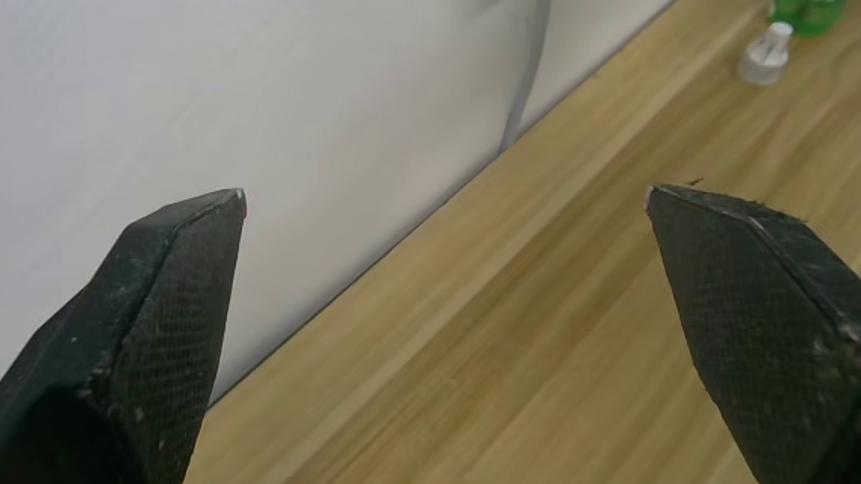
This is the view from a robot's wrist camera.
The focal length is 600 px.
[request] Give an estimate of the overall length of the small white cap at [761, 67].
[reply] 40 mm
[request] Give me the depth of the small white cap at [761, 67].
[reply] 376 mm
